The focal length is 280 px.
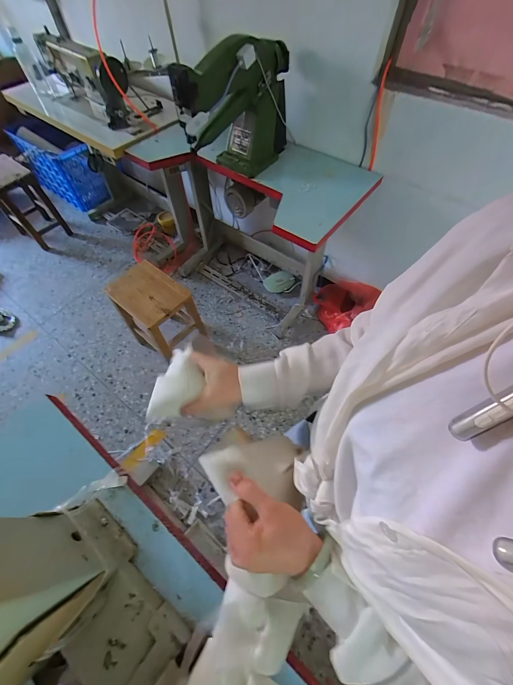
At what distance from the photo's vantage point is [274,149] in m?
1.224

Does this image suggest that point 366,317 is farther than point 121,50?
No

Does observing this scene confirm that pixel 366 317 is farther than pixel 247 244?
No

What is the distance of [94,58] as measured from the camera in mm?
1286

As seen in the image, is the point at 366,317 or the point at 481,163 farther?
the point at 481,163

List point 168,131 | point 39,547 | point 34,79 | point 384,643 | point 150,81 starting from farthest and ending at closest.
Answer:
point 34,79 → point 150,81 → point 168,131 → point 39,547 → point 384,643

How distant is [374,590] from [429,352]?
0.621ft

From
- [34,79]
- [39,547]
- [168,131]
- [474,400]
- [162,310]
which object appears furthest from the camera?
[34,79]

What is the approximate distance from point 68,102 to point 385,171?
185.1 cm

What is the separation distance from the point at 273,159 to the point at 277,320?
829mm

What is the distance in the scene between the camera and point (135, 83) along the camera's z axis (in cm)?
157.8

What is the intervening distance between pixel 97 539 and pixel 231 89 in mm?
1236

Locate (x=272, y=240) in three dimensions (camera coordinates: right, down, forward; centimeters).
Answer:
(10.2, -63.6, 175.8)

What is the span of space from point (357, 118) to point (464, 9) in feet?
1.112

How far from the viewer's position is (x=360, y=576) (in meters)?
0.235

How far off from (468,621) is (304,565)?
173 millimetres

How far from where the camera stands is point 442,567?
173 mm

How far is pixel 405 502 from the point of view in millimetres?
205

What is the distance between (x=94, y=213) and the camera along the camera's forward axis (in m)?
2.290

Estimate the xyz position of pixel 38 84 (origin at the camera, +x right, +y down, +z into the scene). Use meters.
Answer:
(-1.326, -1.563, 1.703)

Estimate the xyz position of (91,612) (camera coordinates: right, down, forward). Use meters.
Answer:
(-0.249, 0.406, 0.423)

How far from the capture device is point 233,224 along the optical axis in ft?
6.778

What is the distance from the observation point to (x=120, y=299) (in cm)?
121.7
